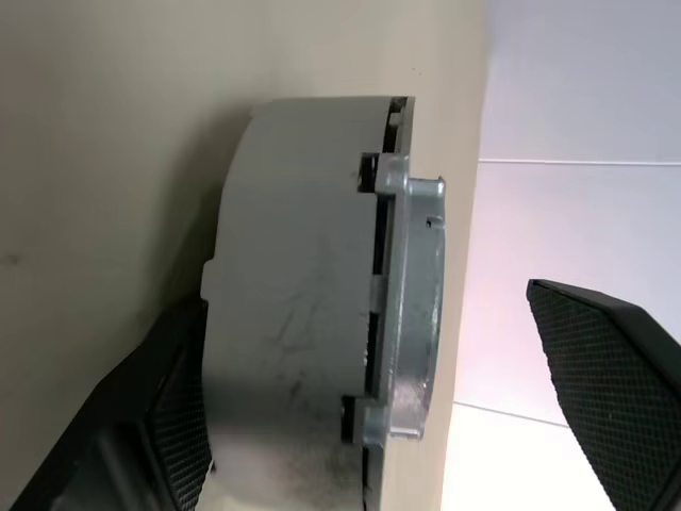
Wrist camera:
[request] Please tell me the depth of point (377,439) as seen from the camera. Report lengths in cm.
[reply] 6.5 cm
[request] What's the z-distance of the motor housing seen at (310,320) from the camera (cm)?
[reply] 6.7 cm
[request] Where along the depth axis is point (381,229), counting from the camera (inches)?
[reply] 2.8 in
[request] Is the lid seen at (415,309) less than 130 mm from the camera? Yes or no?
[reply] yes
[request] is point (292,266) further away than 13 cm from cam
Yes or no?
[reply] no
